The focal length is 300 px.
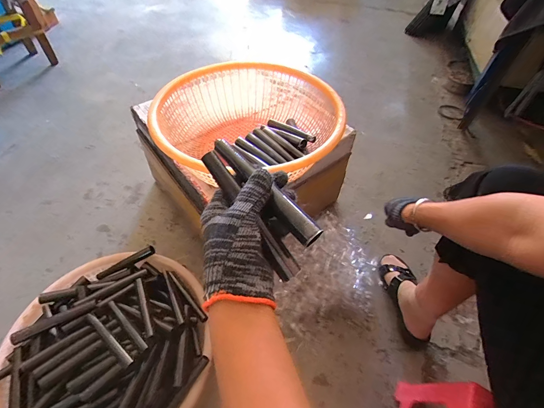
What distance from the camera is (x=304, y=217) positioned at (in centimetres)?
28.0

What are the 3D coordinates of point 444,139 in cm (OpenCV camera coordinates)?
(73.0, -27.3, 125.1)

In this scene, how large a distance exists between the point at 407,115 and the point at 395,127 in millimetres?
124

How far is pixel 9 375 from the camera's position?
21.95 inches

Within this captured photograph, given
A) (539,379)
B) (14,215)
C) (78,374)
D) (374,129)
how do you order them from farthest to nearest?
(374,129)
(14,215)
(78,374)
(539,379)

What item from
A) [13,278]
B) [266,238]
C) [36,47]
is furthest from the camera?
[36,47]

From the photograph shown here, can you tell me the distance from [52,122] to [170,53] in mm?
714

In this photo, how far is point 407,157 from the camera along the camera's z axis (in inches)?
45.58

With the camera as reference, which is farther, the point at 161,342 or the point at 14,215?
the point at 14,215

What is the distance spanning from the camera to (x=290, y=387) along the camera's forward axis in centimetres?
22.3

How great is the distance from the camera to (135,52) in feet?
5.12

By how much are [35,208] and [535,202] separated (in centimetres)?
121.3

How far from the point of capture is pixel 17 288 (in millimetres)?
782

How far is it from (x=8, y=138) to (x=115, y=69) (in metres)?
0.57

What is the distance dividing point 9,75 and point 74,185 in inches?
32.36

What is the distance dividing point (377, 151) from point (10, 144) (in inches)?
56.10

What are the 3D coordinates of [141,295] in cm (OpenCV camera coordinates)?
(-27.4, 19.2, 62.8)

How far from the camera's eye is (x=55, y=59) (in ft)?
4.79

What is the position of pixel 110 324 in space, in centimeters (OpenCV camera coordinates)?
(-31.8, 23.7, 59.2)

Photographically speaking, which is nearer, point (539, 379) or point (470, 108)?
point (539, 379)

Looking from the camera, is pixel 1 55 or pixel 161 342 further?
pixel 1 55

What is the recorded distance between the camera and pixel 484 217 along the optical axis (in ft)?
1.31

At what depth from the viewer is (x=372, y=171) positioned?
110.1 cm
